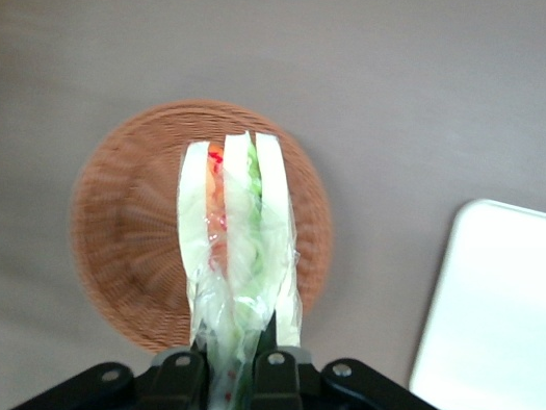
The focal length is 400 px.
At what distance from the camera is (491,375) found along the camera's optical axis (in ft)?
1.55

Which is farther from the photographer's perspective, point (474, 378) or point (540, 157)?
point (474, 378)

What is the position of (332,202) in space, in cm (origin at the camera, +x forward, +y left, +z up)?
(48.0, -7.1, 0.3)

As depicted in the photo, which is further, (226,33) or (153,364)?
(226,33)

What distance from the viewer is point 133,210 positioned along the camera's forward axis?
19.61 inches

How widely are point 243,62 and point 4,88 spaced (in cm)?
30.8

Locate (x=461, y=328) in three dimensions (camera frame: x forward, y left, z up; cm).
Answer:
(47.2, -22.4, -14.6)

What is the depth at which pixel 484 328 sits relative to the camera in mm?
469

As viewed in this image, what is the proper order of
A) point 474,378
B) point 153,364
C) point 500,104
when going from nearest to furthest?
point 153,364, point 500,104, point 474,378

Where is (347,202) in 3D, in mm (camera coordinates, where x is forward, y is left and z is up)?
(477, -89, 3)

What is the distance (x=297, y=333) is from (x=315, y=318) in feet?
1.15

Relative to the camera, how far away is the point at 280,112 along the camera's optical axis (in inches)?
18.75

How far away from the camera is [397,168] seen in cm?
46.6

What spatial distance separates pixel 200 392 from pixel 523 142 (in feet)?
1.53

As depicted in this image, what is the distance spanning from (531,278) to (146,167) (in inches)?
18.60

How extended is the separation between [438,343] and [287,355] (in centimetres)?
42.5

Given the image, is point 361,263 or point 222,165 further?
point 361,263

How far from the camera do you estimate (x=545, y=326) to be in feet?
1.51

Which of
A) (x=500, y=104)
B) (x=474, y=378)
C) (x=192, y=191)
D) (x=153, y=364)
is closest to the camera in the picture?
(x=153, y=364)

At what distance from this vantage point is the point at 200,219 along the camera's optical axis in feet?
0.56

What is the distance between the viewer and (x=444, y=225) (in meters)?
0.47

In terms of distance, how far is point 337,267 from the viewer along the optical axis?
1.597ft

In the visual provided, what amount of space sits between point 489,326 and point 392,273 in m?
0.13
